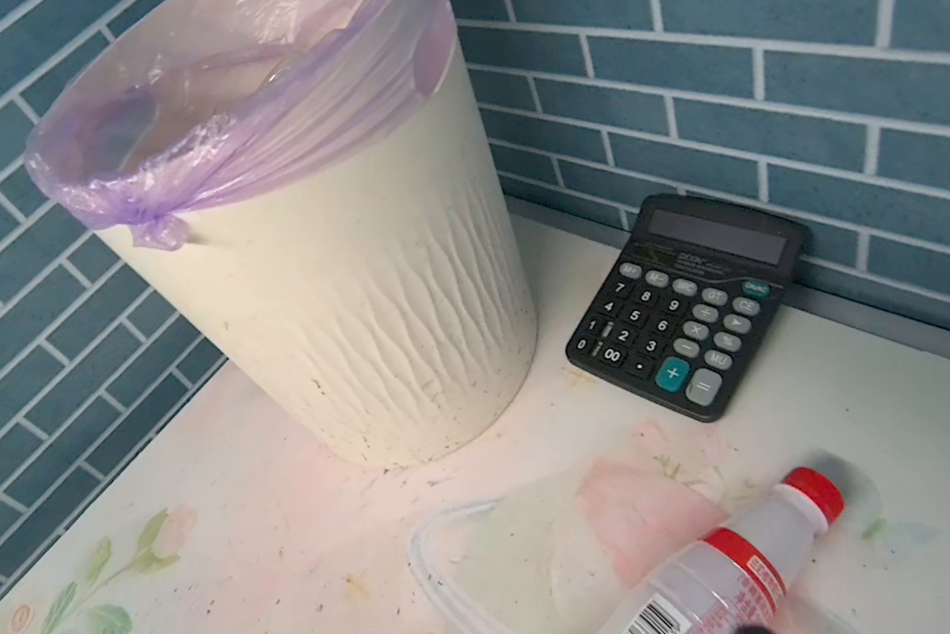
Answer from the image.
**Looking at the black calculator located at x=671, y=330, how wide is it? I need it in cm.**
11.4 centimeters

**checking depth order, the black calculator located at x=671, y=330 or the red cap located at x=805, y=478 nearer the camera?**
The red cap

